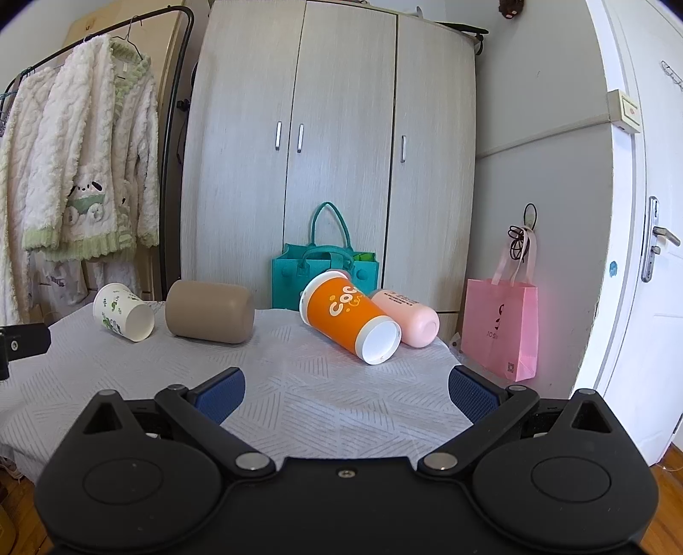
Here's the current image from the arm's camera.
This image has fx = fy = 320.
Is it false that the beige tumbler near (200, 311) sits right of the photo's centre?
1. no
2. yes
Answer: 2.
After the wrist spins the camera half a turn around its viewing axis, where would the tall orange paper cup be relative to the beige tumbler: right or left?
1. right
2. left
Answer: 2.
